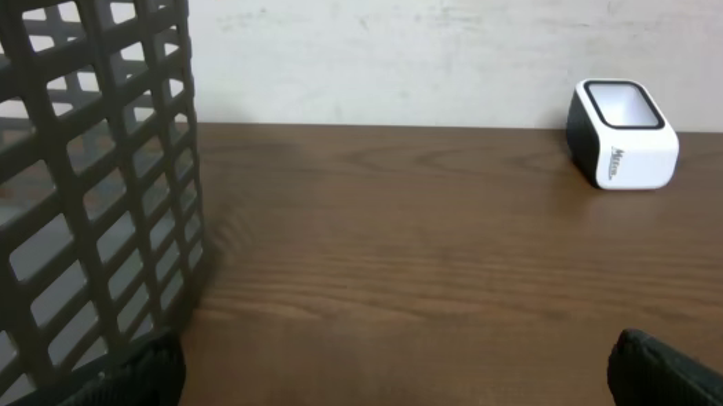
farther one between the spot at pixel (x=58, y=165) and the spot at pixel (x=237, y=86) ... spot at pixel (x=237, y=86)
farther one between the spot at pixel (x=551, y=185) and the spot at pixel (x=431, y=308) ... spot at pixel (x=551, y=185)
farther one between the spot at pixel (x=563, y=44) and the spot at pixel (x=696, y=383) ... spot at pixel (x=563, y=44)
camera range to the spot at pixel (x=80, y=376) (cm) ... 7.5
